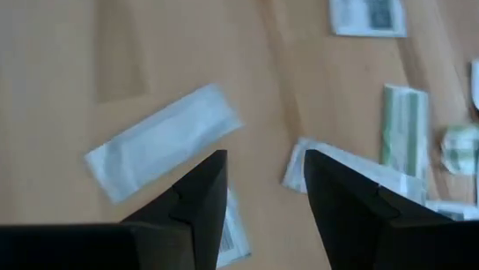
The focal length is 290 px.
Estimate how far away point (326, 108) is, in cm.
19.0
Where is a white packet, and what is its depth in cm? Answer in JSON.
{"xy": [143, 153], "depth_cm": 16.8}
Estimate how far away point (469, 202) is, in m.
0.198
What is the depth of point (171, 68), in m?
0.178
